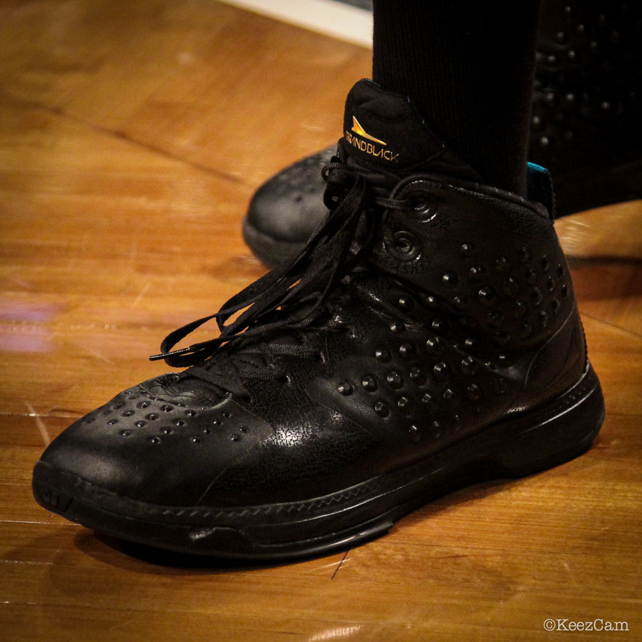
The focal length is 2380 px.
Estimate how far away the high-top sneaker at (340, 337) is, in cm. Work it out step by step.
Edge pixels: (537, 165), (203, 556)
Real size parallel to the image plane ≈ 26.6 cm
Size in pixels = √((537 − 203)² + (556 − 165)²) = 514 px
Depth = focal length × real size ÷ size in pixels = 2380 × 26.6 ÷ 514 = 123.2 cm
